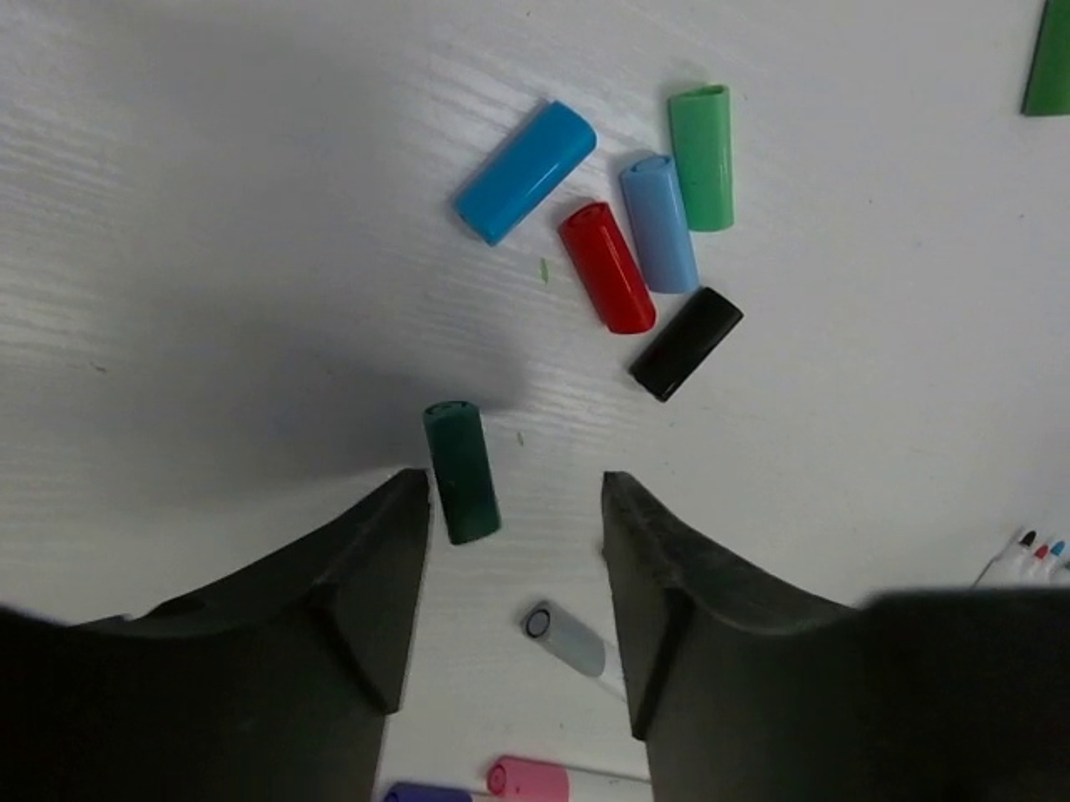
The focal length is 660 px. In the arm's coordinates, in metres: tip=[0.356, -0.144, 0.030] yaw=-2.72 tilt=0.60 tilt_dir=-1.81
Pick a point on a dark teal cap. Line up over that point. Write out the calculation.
Dark teal cap: at (463, 472)
Where the gripper would land: (490, 450)
Gap right in the image ~ -0.009 m
Gap up in the image ~ 0.000 m
Image right, in the arm's axes = (cos(yaw), sin(yaw)) = (cos(-2.72), sin(-2.72)) = (-0.912, -0.409)
Image up, in the arm's axes = (-sin(yaw), cos(yaw)) = (0.409, -0.912)
Move = gap right * image right + gap up * image up = -0.009 * (-0.912, -0.409) + 0.000 * (0.409, -0.912) = (0.008, 0.004) m
Goal = tip + move = (0.356, -0.144) + (0.008, 0.004) = (0.364, -0.140) m
Length of the move = sqrt(0.008**2 + 0.004**2) = 0.009 m
Lined up already (within 0.02 m)? 0.009 < 0.02, so yes
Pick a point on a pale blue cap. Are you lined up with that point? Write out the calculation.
Pale blue cap: at (659, 223)
Where the gripper would land: (490, 450)
Gap right in the image ~ 0.038 m
Gap up in the image ~ 0.054 m
Image right, in the arm's axes = (cos(yaw), sin(yaw)) = (cos(-2.72), sin(-2.72)) = (-0.912, -0.409)
Image up, in the arm's axes = (-sin(yaw), cos(yaw)) = (0.409, -0.912)
Move = gap right * image right + gap up * image up = 0.038 * (-0.912, -0.409) + 0.054 * (0.409, -0.912) = (-0.013, -0.065) m
Goal = tip + move = (0.356, -0.144) + (-0.013, -0.065) = (0.343, -0.209) m
Length of the move = sqrt((-0.013)**2 + (-0.065)**2) = 0.066 m
Lined up (within 0.02 m)? 0.066 >= 0.02, so no
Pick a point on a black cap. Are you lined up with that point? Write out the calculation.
Black cap: at (686, 343)
Where the gripper would land: (490, 450)
Gap right in the image ~ 0.051 m
Gap up in the image ~ 0.023 m
Image right, in the arm's axes = (cos(yaw), sin(yaw)) = (cos(-2.72), sin(-2.72)) = (-0.912, -0.409)
Image up, in the arm's axes = (-sin(yaw), cos(yaw)) = (0.409, -0.912)
Move = gap right * image right + gap up * image up = 0.051 * (-0.912, -0.409) + 0.023 * (0.409, -0.912) = (-0.037, -0.042) m
Goal = tip + move = (0.356, -0.144) + (-0.037, -0.042) = (0.319, -0.186) m
Length of the move = sqrt((-0.037)**2 + (-0.042)**2) = 0.056 m
Lined up (within 0.02 m)? 0.056 >= 0.02, so no
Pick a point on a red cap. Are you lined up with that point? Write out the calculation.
Red cap: at (606, 268)
Where the gripper would land: (490, 450)
Gap right in the image ~ 0.027 m
Gap up in the image ~ 0.045 m
Image right, in the arm's axes = (cos(yaw), sin(yaw)) = (cos(-2.72), sin(-2.72)) = (-0.912, -0.409)
Image up, in the arm's axes = (-sin(yaw), cos(yaw)) = (0.409, -0.912)
Move = gap right * image right + gap up * image up = 0.027 * (-0.912, -0.409) + 0.045 * (0.409, -0.912) = (-0.006, -0.052) m
Goal = tip + move = (0.356, -0.144) + (-0.006, -0.052) = (0.350, -0.196) m
Length of the move = sqrt((-0.006)**2 + (-0.052)**2) = 0.052 m
Lined up (within 0.02 m)? 0.052 >= 0.02, so no
